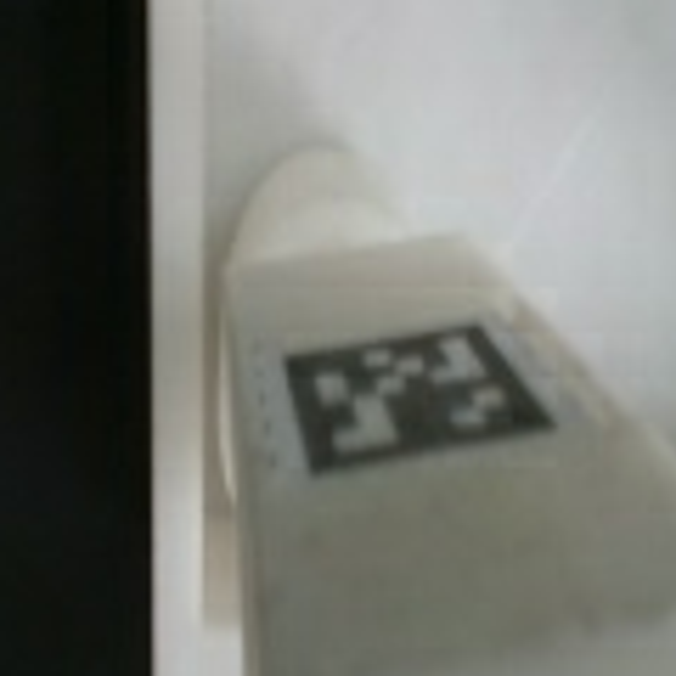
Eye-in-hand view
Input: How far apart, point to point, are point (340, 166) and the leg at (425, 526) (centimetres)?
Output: My estimate is 8.2 cm.
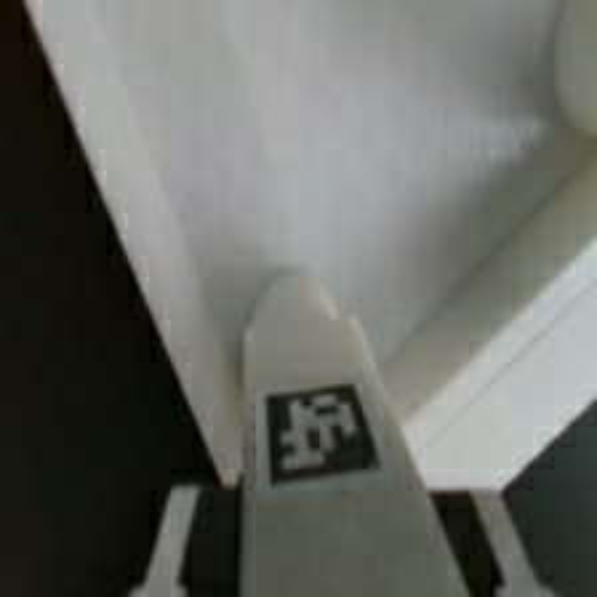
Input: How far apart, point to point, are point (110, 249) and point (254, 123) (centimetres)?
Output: My estimate is 5.0 cm.
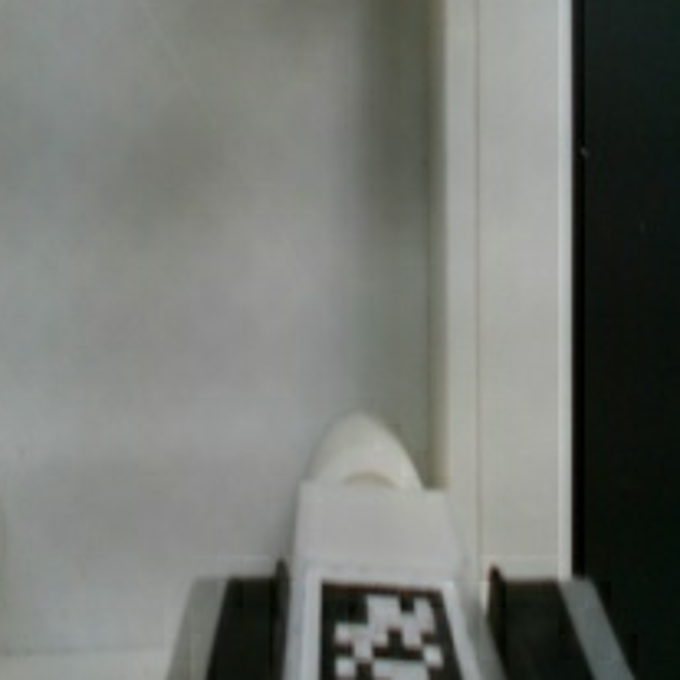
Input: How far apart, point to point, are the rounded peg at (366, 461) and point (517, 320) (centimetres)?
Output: My estimate is 4.0 cm.
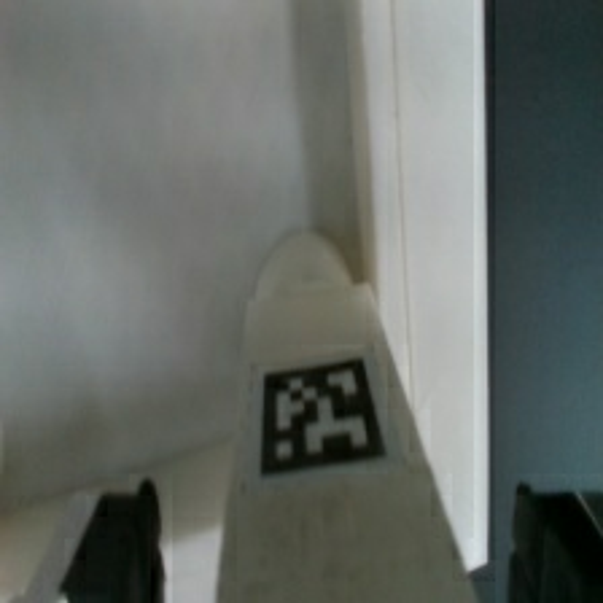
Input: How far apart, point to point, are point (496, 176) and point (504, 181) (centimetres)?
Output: My estimate is 0.3 cm.
